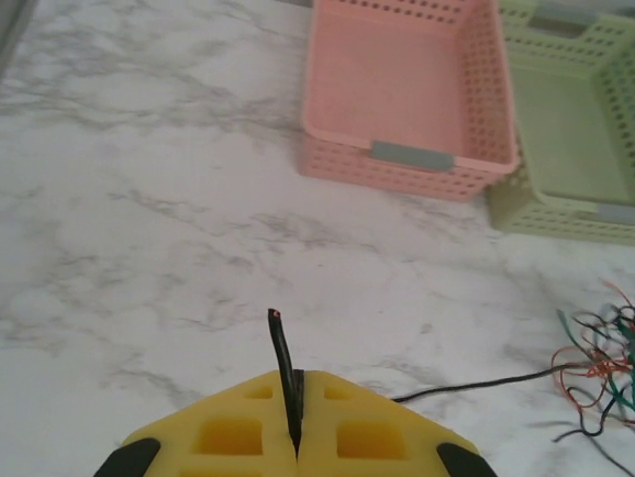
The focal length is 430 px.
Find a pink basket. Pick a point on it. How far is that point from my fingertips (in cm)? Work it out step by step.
Where the fingertips would meet: pixel (299, 397), depth ≈ 9.5 cm
Pink basket: pixel (410, 103), depth ≈ 52.0 cm
Ahead = object depth - fingertip depth = 52.0 - 9.5 = 42.5 cm
Right of the fingertips ≈ 14.0 cm
Down from the fingertips ≈ -22.3 cm
Straight-line distance = √(ahead² + right² + down²) = √(42.5² + 14.0² + (-22.3)²) = 50.0 cm
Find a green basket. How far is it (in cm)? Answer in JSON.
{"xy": [578, 63], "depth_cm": 57.5}
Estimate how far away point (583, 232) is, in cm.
46.1
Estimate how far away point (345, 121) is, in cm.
49.5
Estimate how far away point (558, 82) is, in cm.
57.9
